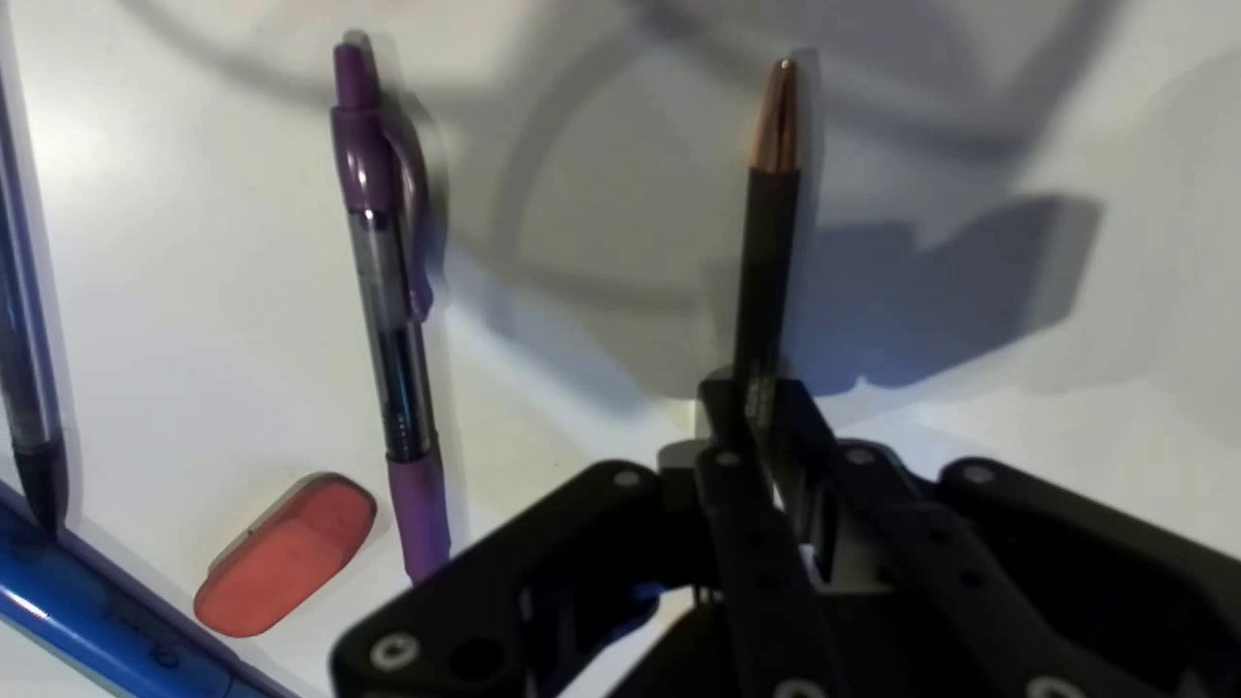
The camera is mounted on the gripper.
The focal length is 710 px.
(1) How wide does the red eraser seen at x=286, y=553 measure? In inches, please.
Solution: approx. 1.0 in
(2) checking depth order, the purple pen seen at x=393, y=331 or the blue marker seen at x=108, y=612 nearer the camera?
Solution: the purple pen
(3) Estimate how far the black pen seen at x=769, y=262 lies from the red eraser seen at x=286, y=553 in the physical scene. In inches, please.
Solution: approx. 5.6 in
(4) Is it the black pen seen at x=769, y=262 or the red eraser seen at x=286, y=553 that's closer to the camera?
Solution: the black pen
